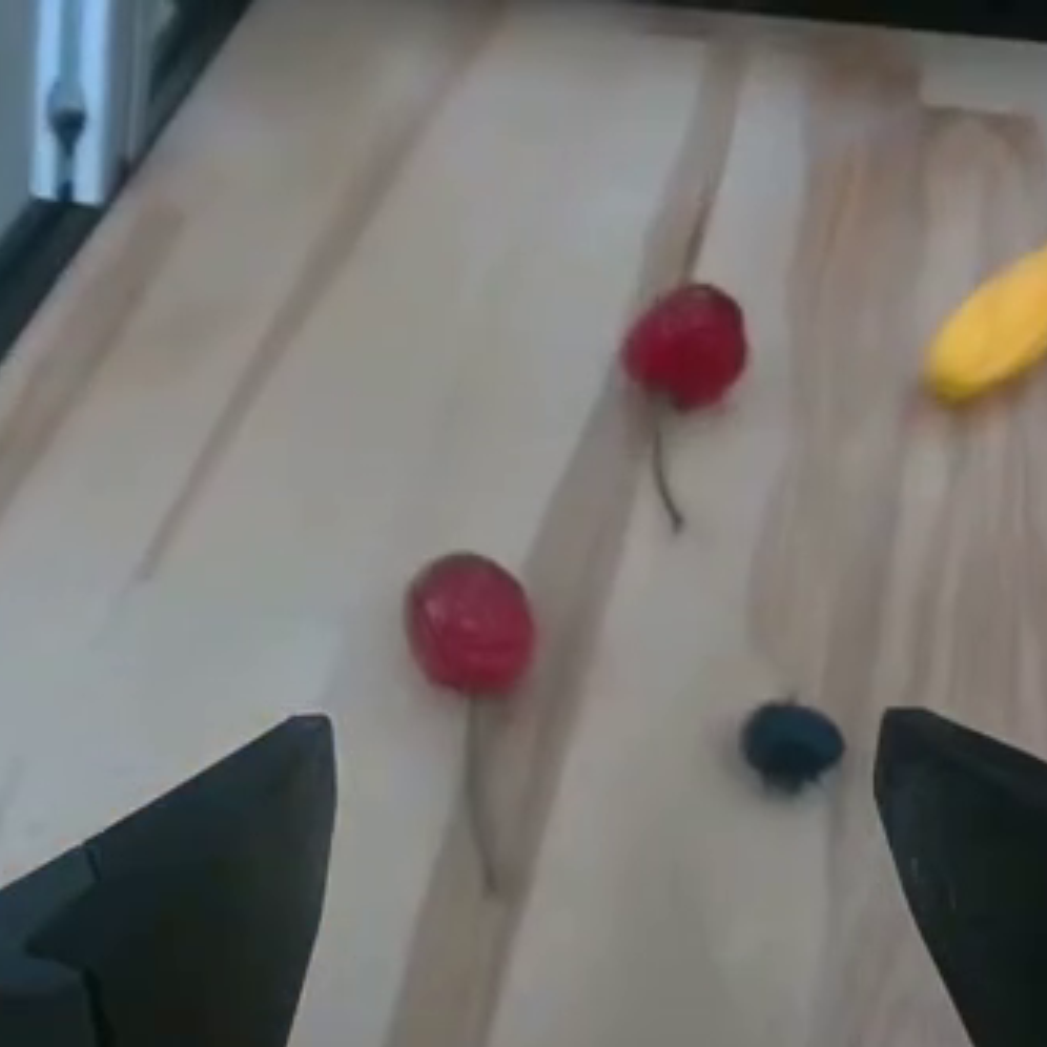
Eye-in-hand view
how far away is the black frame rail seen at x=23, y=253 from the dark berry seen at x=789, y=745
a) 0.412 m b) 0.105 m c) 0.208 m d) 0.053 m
c)
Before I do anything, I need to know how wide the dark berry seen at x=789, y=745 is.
0.014 m
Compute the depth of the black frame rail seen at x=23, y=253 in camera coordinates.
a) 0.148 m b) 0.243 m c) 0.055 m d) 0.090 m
b)
